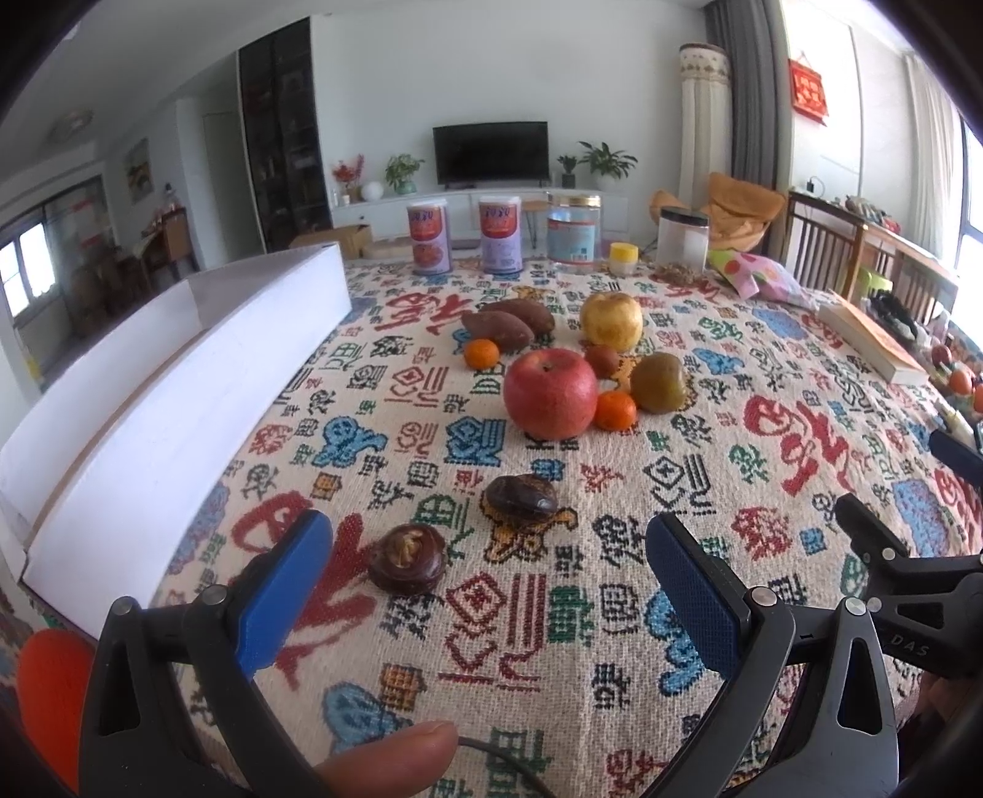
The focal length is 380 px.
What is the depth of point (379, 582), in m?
0.174
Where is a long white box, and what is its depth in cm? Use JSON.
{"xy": [179, 428], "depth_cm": 20.5}
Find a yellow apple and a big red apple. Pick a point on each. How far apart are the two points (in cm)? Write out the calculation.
Yellow apple: pixel (612, 320), depth: about 33.4 cm
Big red apple: pixel (551, 386), depth: about 23.8 cm
Gap in the image plane: about 10.2 cm
Depth gap = 33.4 - 23.8 = 9.6 cm
Straight-line distance = sqrt(gap in the image plane^2 + depth gap^2) = sqrt(10.2^2 + 9.6^2) = 14.0 cm
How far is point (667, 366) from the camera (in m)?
0.263
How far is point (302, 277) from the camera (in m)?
0.356
